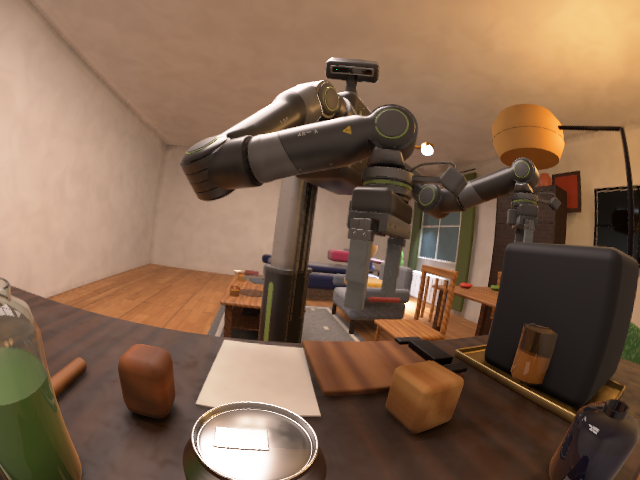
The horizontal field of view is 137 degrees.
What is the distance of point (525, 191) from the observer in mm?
487

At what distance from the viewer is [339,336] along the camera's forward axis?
270.3 cm

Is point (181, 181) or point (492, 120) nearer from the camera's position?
point (492, 120)

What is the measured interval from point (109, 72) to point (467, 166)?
18.718 ft

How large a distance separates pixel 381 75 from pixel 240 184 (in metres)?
2.523

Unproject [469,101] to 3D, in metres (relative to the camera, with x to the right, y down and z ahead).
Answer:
(1.612, -1.493, 2.294)

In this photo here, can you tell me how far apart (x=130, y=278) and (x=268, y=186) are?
338.4 cm

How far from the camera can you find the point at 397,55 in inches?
73.73

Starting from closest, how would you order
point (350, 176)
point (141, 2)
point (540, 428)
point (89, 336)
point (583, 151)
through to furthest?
1. point (540, 428)
2. point (89, 336)
3. point (350, 176)
4. point (141, 2)
5. point (583, 151)

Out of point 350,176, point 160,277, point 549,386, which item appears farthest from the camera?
point 160,277

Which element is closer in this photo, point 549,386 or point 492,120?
point 549,386

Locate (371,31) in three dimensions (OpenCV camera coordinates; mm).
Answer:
(405, -1641, 1625)

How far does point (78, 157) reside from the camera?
2180 millimetres

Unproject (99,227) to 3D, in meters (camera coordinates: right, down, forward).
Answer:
(-3.207, -0.182, 2.951)

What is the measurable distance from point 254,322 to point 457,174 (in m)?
2.404

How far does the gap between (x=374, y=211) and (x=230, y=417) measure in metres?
0.234

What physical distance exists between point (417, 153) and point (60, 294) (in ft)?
18.548

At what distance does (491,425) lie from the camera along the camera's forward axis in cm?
20.4

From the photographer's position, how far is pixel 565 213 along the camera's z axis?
214.4 cm

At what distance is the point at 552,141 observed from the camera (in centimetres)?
109.5

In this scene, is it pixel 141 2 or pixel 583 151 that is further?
pixel 583 151

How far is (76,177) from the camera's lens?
2.225 metres

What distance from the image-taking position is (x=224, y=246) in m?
5.483
